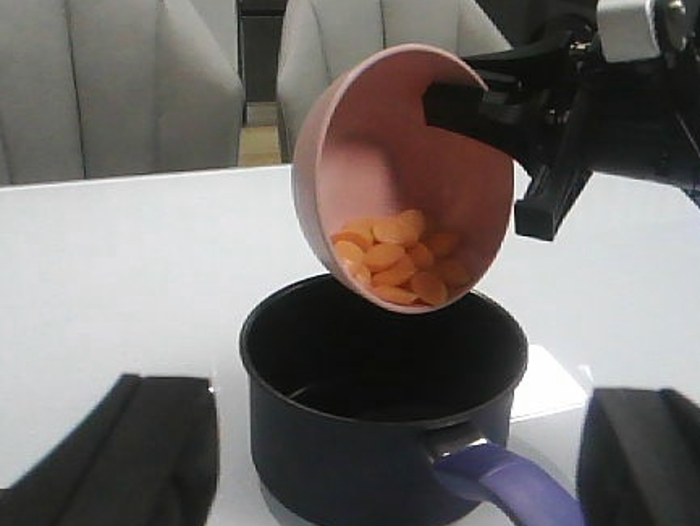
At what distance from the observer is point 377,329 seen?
55.0cm

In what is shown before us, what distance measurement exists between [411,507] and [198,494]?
0.346 metres

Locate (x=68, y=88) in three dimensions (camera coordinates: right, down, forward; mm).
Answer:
(-445, -278, 1296)

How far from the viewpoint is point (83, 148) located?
133.0 centimetres

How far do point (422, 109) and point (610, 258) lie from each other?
1.366 ft

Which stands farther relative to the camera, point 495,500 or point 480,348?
point 480,348

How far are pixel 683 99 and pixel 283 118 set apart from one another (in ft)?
3.223

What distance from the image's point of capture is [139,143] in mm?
1329

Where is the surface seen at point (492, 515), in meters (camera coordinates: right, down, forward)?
(0.083, 0.146, 0.460)

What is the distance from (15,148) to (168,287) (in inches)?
27.78

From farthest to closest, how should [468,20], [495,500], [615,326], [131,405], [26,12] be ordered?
1. [468,20]
2. [26,12]
3. [615,326]
4. [495,500]
5. [131,405]

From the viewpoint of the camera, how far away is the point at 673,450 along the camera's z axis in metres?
0.097

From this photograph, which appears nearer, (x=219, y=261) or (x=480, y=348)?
(x=480, y=348)

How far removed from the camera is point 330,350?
0.554 metres

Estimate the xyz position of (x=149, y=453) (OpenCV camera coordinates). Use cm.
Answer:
(-2.3, 2.2, 9.6)

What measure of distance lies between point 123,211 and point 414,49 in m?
0.512

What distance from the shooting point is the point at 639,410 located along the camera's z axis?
0.105 meters

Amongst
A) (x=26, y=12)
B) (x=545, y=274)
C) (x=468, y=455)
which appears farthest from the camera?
(x=26, y=12)

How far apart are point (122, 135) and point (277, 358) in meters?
0.907

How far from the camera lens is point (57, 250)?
0.748 meters

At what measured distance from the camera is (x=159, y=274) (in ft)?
2.340

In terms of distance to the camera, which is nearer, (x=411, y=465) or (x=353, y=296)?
(x=411, y=465)

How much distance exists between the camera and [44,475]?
0.091m
